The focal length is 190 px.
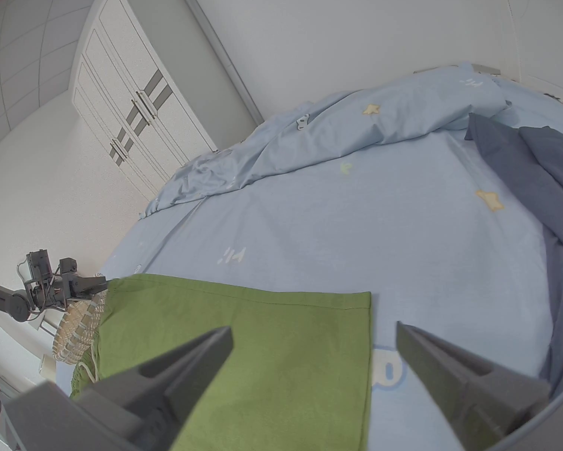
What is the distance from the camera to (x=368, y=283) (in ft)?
0.492

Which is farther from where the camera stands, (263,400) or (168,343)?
(168,343)

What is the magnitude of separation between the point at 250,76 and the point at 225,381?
1655mm

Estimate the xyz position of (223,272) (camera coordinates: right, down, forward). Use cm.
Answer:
(-8.3, 6.6, 26.7)

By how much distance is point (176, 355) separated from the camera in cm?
6.4

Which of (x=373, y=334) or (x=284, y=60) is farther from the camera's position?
(x=284, y=60)

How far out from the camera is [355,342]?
119 mm

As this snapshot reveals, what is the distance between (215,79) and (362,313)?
1595 mm

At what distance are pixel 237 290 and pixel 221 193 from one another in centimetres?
37.1

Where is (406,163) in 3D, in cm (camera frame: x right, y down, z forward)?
(17.7, -9.1, 23.7)

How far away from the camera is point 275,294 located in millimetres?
192

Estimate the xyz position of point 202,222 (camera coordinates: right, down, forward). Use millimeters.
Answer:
(-190, -8, 452)

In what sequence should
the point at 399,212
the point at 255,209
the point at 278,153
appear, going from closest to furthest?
1. the point at 399,212
2. the point at 255,209
3. the point at 278,153

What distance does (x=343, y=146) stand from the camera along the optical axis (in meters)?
0.342

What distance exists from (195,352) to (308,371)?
9.6cm

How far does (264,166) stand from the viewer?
1.448 ft

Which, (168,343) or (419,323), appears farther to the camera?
(168,343)

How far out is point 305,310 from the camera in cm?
16.1

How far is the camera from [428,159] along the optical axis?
0.712ft

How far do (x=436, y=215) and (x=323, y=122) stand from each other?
1.050 ft

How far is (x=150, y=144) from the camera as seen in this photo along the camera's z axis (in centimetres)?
136.1

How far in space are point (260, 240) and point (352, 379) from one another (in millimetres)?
207

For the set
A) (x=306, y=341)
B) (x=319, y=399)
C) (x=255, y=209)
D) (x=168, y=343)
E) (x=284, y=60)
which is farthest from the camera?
(x=284, y=60)
